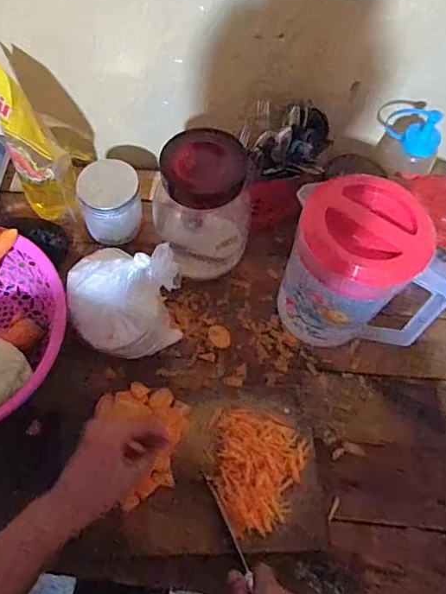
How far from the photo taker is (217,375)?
0.668m

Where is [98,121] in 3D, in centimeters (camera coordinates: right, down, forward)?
(-20.0, -28.2, 74.4)

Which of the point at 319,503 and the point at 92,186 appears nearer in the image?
the point at 319,503

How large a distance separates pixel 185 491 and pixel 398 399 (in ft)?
0.965

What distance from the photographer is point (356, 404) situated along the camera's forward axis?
0.673 meters

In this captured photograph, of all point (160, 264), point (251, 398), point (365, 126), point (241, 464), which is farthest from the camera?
point (365, 126)

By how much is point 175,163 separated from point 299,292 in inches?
8.31

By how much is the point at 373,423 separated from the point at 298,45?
49.0cm

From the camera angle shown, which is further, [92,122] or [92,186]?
[92,122]

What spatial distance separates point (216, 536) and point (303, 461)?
0.131m

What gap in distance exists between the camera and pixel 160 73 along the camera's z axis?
0.660 meters

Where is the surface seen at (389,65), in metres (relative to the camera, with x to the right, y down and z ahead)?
(0.212, -0.302, 0.641)

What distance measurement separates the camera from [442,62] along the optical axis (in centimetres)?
63.0

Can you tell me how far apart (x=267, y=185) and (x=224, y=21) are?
0.234 metres

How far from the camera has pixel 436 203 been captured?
64.2 cm

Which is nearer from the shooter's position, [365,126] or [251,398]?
[251,398]

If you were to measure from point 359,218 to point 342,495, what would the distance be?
325 millimetres

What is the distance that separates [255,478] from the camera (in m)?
0.583

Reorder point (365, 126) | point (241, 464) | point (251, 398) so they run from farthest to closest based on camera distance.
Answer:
point (365, 126) > point (251, 398) > point (241, 464)

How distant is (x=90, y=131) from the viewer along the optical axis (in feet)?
2.563

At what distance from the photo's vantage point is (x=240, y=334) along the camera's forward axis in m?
0.698

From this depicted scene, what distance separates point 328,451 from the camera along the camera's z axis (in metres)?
0.642

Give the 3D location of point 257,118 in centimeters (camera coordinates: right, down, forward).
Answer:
(4.8, -26.1, 70.5)
